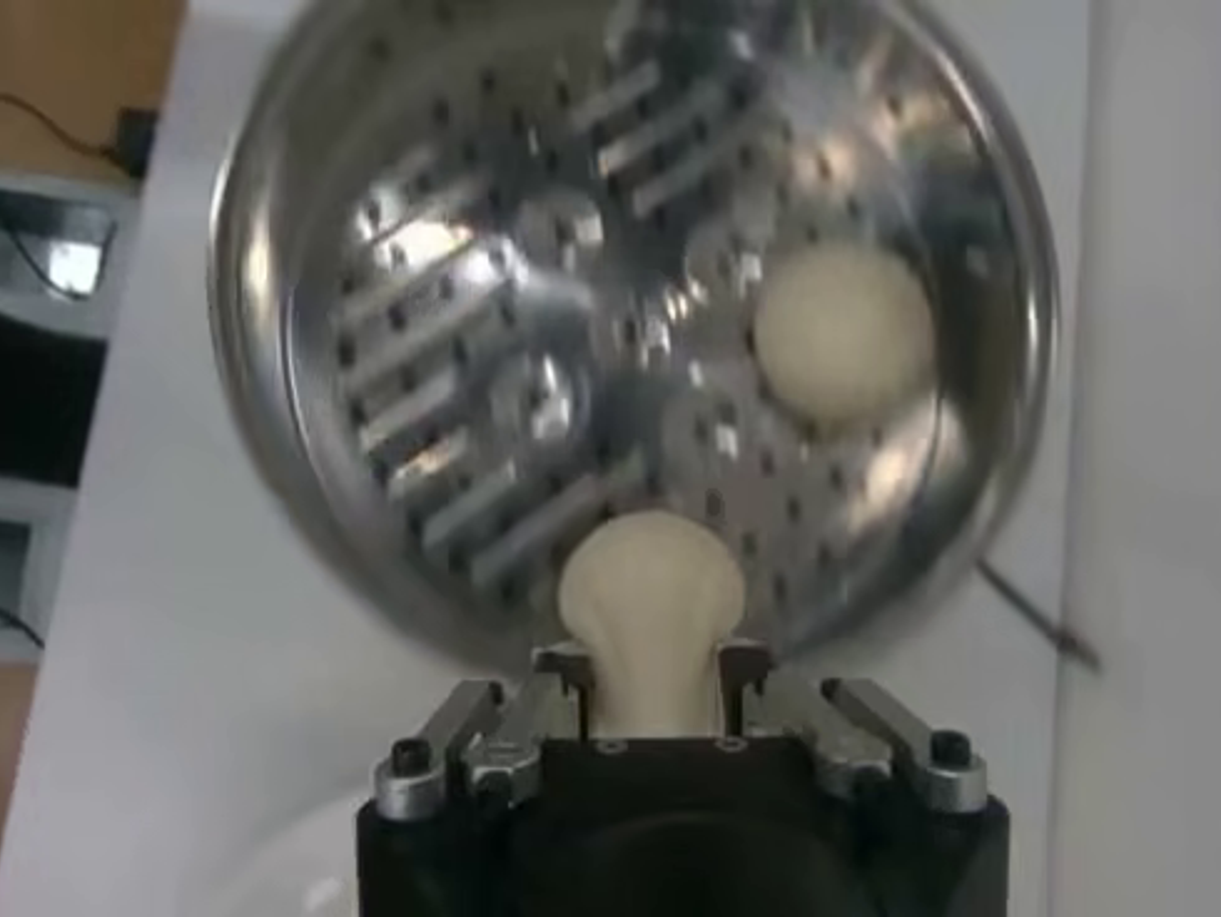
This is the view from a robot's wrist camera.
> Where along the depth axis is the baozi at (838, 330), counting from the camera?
13.0 in
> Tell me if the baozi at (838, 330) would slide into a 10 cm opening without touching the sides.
Yes
